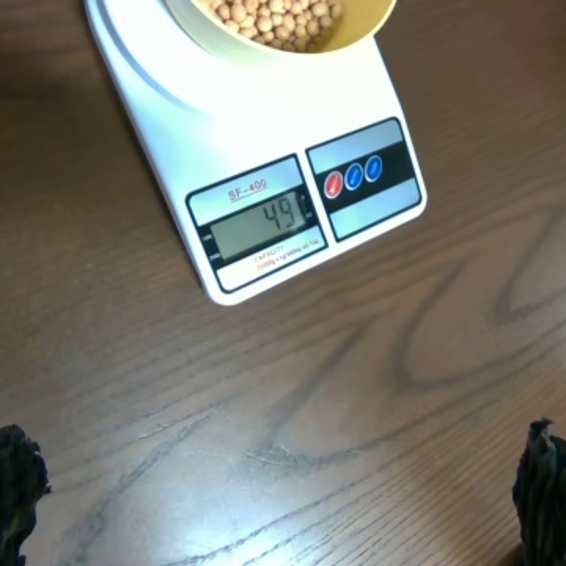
how much further does the gripper need to advance to be level with the bowl at (239, 49)
Report lengths in cm. Return JSON. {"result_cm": 16.6}
To line the hand up with the bowl at (239, 49), how far left or right, and how far up or down, in cm? Return JSON. Positive means right and up. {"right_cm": -1.9, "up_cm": 6.6}
Estimate the camera's range to the white scale at (277, 147). Report lengths in cm. Return JSON. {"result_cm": 27.4}
How far away from the viewer does the display at (274, 219) sit, in cm? Return JSON. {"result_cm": 27.8}
Please check if the fingers are aligned to the display at (274, 219) within 3.7 centimeters. Return JSON. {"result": true}
Gripper needs to face the white scale at (277, 147). What's the shift across and up/down, in cm? Return JSON. Positive means right and up. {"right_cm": -0.4, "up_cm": 1.7}
